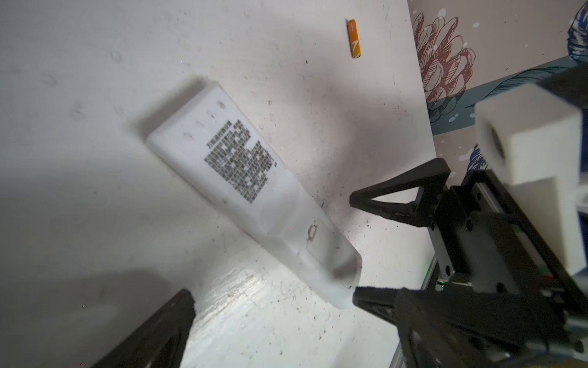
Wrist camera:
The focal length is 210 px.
The extra depth of pixel x=431, y=47 over pixel x=261, y=352 is 419 millimeters.
The extra depth of pixel x=258, y=127 over pixel x=115, y=185 is 60 millimeters.
The extra depth of pixel x=143, y=142 over pixel x=54, y=224 is 24 millimeters.
